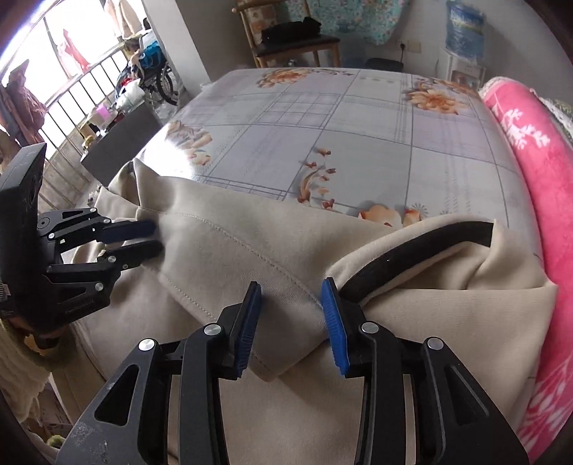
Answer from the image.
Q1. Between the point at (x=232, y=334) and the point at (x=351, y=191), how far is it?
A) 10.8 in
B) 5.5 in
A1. B)

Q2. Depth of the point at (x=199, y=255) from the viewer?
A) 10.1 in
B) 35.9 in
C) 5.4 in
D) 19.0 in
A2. C)

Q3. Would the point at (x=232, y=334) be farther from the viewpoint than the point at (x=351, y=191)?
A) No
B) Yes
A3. A)

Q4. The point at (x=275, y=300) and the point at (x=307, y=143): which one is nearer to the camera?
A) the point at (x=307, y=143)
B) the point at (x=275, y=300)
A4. B)

